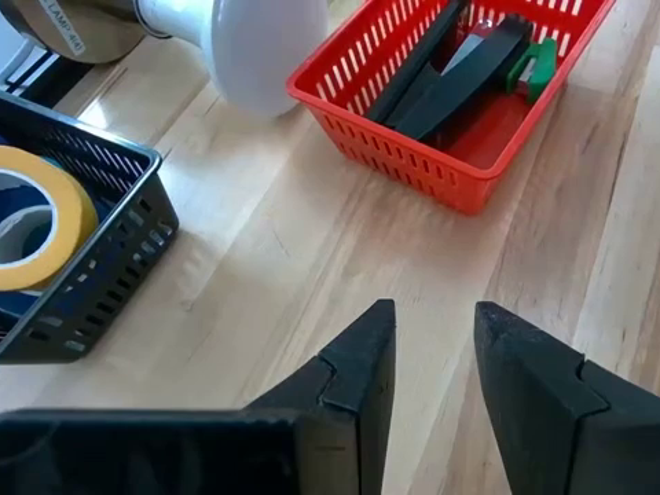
[request] If the black basket at (59, 329) were pushed to the left in the image, would it end up nearer the photo's centre?
Options: no | yes
[reply] no
[request] Which half of the picture (right or left) would you mask so that the part of the black basket at (59, 329) disappears?
Options: left | right
[reply] left
